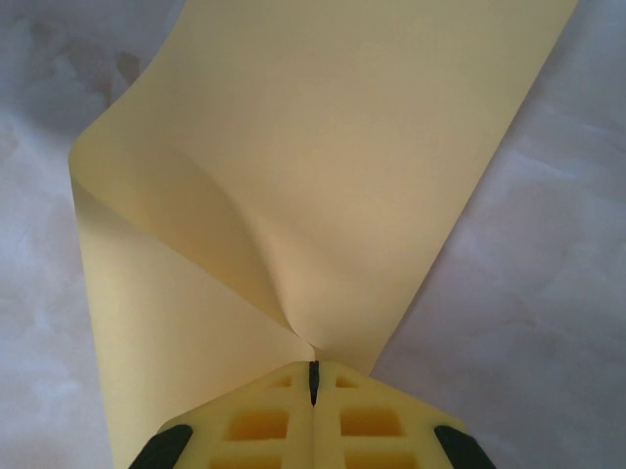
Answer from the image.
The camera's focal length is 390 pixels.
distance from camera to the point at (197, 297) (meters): 0.10
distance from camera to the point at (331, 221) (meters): 0.10
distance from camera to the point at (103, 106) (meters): 0.12
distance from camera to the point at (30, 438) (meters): 0.11
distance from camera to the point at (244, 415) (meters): 0.07
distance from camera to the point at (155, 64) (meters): 0.11
